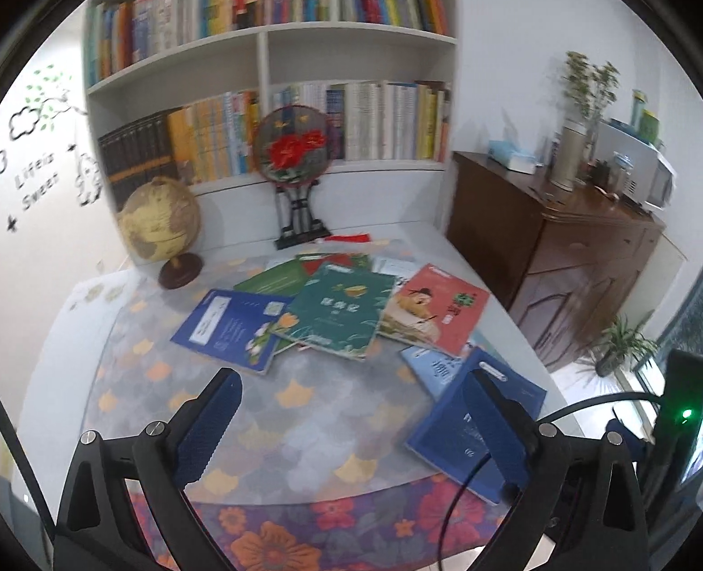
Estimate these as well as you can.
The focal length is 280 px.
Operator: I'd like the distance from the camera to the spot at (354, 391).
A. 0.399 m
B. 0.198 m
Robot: A.
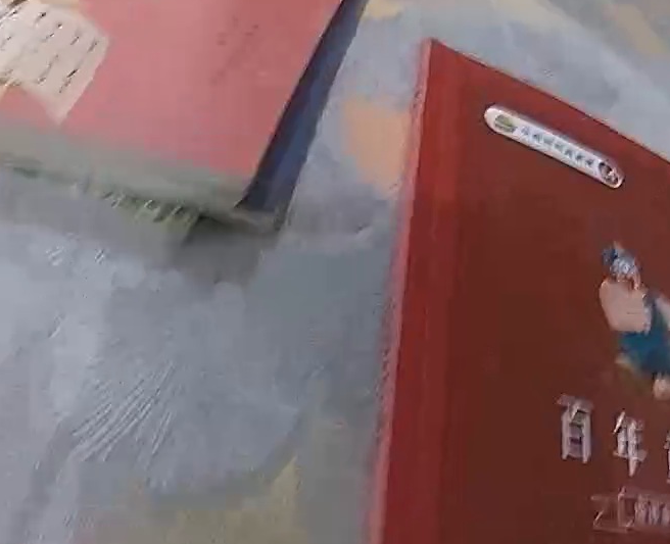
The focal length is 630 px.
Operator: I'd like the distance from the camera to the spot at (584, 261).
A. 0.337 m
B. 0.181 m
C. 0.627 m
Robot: B.
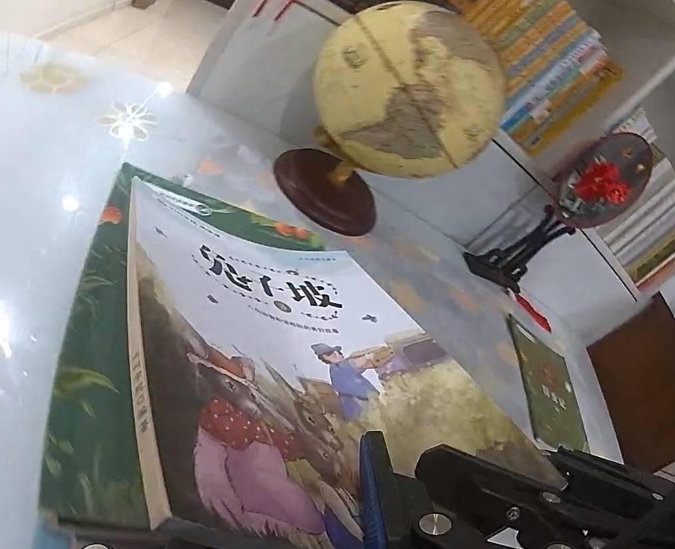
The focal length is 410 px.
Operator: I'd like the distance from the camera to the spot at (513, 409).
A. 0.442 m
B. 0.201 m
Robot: A.
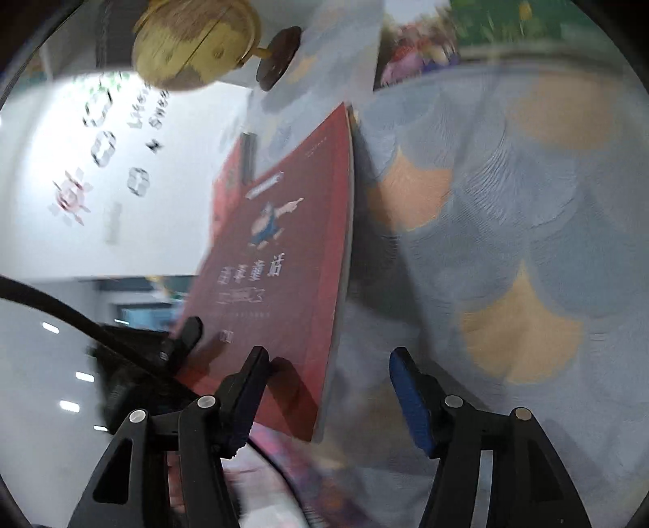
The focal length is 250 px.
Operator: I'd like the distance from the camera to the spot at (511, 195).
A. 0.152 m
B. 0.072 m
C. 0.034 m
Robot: B.
